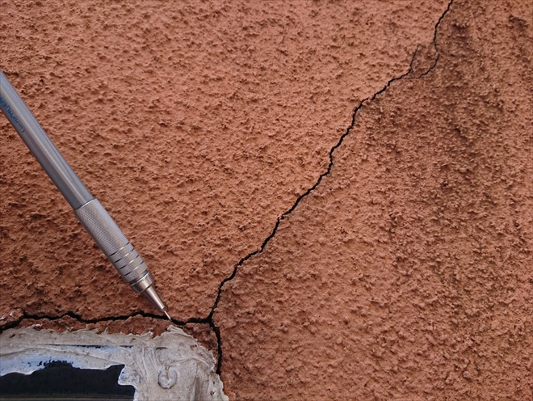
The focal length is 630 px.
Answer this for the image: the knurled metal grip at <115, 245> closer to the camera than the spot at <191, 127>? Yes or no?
yes
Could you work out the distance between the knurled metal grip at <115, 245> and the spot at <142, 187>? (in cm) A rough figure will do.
3 cm
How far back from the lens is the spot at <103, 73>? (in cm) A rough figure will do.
25 cm
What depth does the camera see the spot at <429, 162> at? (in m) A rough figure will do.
0.24 m
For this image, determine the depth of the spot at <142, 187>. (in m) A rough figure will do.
0.24 m
